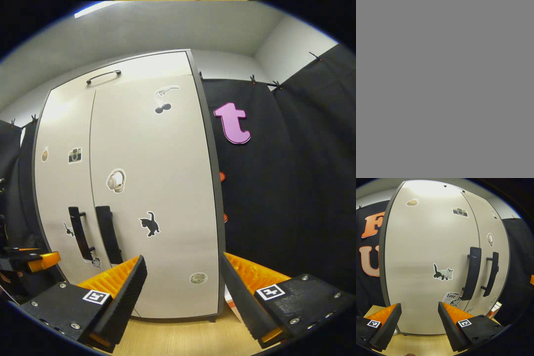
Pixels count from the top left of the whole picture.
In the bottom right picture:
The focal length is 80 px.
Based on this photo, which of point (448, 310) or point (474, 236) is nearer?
point (448, 310)

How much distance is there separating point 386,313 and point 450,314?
0.323ft

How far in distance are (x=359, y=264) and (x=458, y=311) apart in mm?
825

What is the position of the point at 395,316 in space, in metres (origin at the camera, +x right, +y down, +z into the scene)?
(-0.069, 0.089, 0.082)

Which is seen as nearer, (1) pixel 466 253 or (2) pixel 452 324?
(2) pixel 452 324

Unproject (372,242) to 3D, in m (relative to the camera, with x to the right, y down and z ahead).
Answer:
(-0.575, -0.251, 0.414)

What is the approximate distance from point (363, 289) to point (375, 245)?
53.0cm

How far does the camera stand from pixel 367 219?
0.332 metres

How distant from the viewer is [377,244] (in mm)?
443

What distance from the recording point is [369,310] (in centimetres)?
36.9

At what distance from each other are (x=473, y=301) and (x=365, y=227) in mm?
1003

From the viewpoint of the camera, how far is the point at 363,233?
0.346m

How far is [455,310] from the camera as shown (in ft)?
0.364

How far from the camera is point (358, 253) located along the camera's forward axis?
0.363m

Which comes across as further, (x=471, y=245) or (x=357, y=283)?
(x=357, y=283)

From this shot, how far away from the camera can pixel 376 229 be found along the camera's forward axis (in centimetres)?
40.9

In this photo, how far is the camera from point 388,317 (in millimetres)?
66
